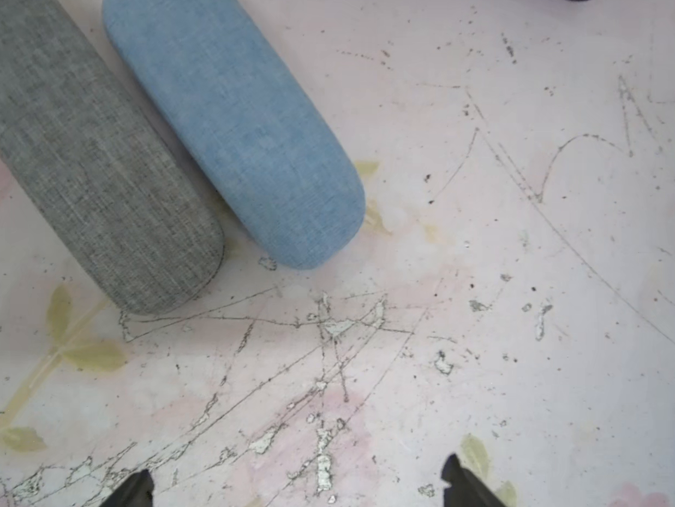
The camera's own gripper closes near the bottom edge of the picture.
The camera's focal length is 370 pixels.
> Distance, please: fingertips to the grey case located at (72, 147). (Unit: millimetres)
About 156mm
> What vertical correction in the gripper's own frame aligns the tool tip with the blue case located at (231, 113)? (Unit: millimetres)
78mm up
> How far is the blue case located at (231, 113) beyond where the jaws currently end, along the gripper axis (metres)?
About 0.117m
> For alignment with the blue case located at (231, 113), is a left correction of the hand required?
Yes
